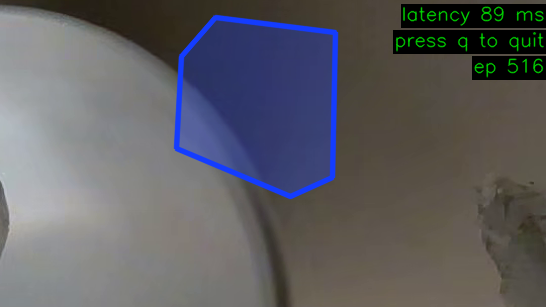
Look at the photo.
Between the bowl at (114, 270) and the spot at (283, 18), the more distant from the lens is the spot at (283, 18).
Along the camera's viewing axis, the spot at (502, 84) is 0.176 m out.
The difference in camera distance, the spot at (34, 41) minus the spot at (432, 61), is -0.050 m.
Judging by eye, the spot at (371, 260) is 0.168 m from the camera.
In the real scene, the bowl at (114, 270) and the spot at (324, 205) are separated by 0.057 m, point to point.
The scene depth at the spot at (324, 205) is 0.172 m.
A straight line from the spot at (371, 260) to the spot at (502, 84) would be 0.056 m long.
